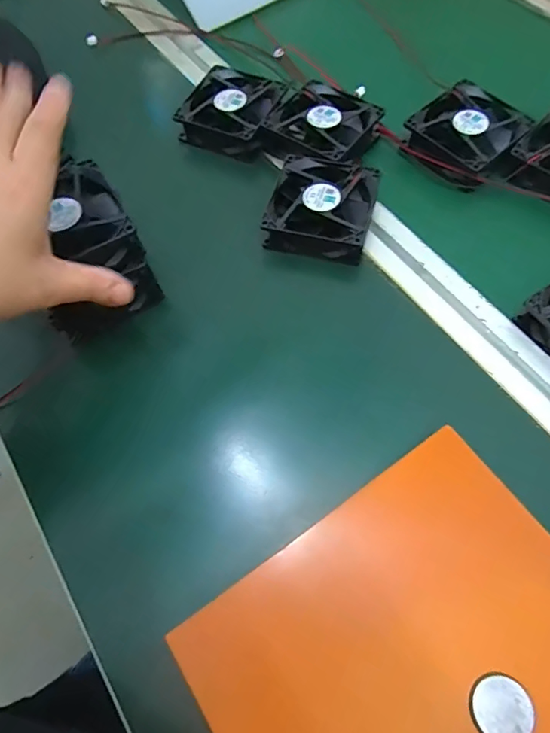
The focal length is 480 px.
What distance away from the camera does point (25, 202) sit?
24.2cm

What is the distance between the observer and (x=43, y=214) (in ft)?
0.84

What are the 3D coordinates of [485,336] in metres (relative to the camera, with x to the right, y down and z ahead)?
(0.151, -0.022, 0.343)

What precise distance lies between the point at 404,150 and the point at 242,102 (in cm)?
15.1

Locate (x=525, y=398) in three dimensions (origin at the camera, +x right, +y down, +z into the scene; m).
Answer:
(0.169, 0.022, 0.322)

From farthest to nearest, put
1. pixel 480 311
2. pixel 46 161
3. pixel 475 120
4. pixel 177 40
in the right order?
pixel 177 40, pixel 475 120, pixel 480 311, pixel 46 161

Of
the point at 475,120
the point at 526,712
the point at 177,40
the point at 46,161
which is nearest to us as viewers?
the point at 526,712

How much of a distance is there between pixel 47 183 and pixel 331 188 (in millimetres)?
210

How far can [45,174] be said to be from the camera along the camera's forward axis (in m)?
0.26

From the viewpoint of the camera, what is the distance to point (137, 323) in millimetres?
383

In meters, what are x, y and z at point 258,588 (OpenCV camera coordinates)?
(-0.009, 0.120, 0.260)

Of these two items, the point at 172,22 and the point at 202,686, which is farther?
the point at 172,22

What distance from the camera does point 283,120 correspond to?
41.9 cm

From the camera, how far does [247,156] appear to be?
440mm

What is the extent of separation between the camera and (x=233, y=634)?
0.824 ft

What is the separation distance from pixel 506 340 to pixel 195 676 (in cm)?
28.7

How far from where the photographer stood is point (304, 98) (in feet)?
1.40

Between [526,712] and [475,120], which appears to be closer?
[526,712]

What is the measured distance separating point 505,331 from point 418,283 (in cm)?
7.1

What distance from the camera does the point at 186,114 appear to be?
16.84 inches

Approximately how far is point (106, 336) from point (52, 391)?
6.2 centimetres

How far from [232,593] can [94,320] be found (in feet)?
0.71

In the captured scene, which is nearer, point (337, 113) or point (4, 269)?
point (4, 269)
